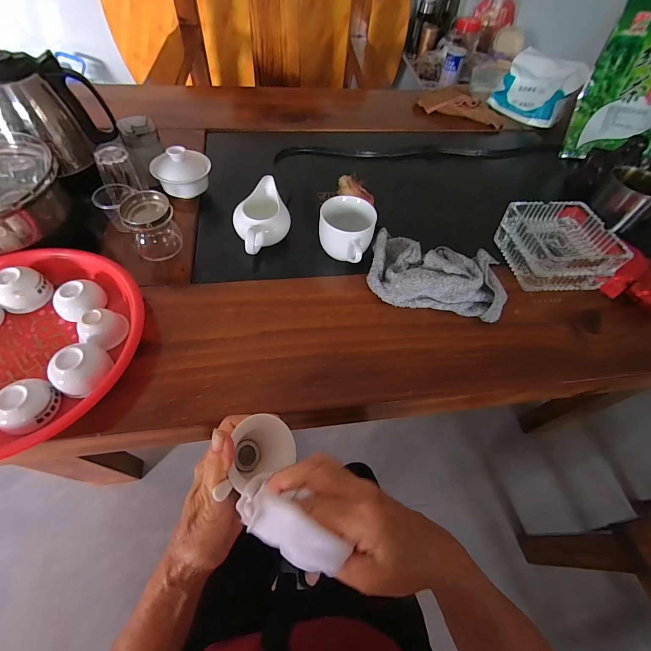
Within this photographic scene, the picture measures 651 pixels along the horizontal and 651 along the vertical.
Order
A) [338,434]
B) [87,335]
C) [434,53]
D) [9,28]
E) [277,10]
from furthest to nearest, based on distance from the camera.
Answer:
[9,28] > [434,53] > [277,10] > [338,434] > [87,335]

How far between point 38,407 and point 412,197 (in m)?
0.591

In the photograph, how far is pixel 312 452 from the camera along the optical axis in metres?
1.031

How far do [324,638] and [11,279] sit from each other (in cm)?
54.7

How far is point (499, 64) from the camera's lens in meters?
1.182

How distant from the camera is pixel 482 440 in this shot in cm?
98.4

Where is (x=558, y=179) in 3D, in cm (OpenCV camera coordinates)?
(50.2, -31.5, 71.3)

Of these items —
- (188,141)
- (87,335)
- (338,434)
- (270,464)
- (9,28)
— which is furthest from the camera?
(9,28)

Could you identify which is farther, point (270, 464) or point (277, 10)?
point (277, 10)

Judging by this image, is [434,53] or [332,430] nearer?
[332,430]

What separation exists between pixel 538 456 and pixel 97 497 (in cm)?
130.3

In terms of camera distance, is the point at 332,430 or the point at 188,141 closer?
the point at 188,141

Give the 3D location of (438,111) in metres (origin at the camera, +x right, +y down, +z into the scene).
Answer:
(0.257, -0.485, 0.750)

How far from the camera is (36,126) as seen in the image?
0.480 metres

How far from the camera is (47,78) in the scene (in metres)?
0.466

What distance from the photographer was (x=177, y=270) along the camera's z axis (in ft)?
1.476

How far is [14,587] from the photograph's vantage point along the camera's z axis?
31.20 inches

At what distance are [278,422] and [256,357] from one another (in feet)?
0.343

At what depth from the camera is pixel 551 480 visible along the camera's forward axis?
1.026 metres

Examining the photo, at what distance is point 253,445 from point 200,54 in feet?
4.958

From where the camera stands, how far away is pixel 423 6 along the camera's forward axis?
127.1 cm

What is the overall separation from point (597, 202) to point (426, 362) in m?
0.463

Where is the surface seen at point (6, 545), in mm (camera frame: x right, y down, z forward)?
(-807, 556, 835)
